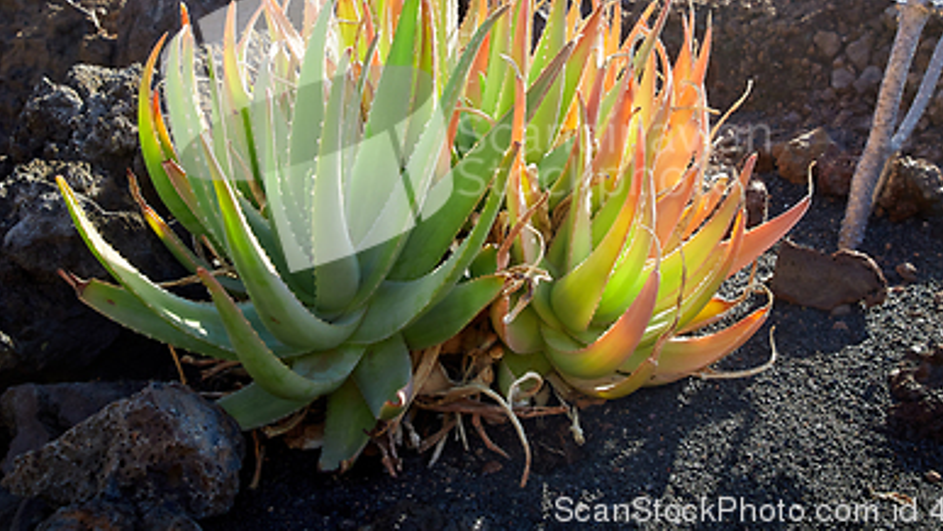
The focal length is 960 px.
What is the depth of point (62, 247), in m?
0.970
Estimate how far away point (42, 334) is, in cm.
96.0
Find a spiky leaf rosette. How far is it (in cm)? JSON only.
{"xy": [320, 191], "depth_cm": 77.2}
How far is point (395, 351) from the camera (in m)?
0.822
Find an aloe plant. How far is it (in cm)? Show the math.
Location: (432, 186)
Opposite edges: (67, 186), (798, 208)
Span in pixels = sqrt((798 - 67)^2 + (208 - 186)^2) = 731 px
Actual span ≈ 64.9 cm
Depth = focal length * actual span / span in pixels = 960 * 64.9 / 731 = 85.2 cm
